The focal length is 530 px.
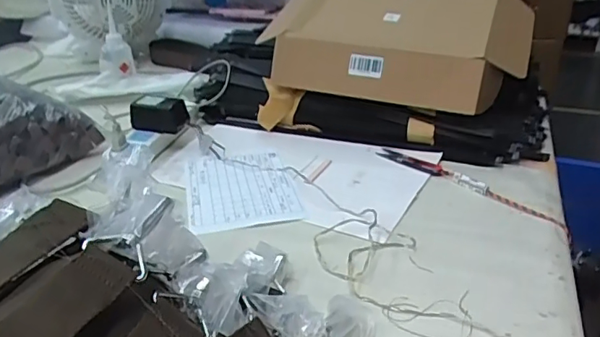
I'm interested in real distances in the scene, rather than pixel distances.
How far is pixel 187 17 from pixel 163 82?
424mm

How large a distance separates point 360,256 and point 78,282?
303mm

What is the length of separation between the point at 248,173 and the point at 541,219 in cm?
37.7

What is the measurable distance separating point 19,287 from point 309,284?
0.920 feet

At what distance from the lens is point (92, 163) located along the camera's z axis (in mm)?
847

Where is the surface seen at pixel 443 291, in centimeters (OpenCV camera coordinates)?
(13.5, 11.5, 50.2)

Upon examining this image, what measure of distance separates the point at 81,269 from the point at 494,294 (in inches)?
14.30

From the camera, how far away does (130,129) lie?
0.836 m

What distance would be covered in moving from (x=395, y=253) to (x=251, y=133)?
0.400 metres

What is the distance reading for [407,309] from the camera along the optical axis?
1.587ft

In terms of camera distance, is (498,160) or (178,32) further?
(178,32)

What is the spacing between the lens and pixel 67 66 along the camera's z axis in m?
1.314

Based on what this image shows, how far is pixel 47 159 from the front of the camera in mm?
745

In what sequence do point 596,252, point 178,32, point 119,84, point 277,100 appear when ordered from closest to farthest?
1. point 277,100
2. point 119,84
3. point 596,252
4. point 178,32

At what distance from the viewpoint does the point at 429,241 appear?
580 millimetres

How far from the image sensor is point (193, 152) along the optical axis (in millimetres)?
810

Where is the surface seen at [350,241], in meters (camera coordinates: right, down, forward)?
(0.055, 0.080, 0.580)

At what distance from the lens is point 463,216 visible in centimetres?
63.7

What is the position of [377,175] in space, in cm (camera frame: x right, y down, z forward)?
(10.6, 0.9, 72.7)

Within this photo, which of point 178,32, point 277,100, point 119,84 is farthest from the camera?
point 178,32

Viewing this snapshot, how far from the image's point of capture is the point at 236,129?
35.46 inches

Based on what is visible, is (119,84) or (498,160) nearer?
(498,160)
